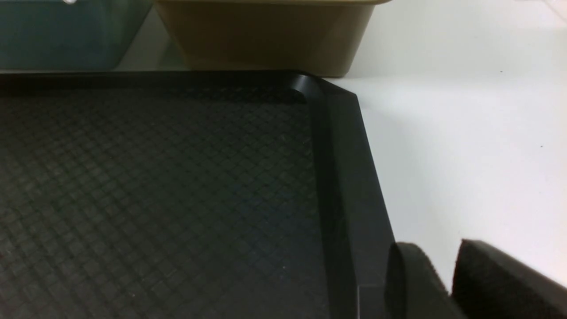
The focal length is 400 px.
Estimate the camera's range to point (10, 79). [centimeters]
37.1 centimeters from the camera.
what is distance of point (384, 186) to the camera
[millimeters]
288 millimeters.
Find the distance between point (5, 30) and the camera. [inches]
Somewhere near 14.4 inches.
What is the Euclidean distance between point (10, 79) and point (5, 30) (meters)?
Looks like 0.045 meters.
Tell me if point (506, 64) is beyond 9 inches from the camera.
yes
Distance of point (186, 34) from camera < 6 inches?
no
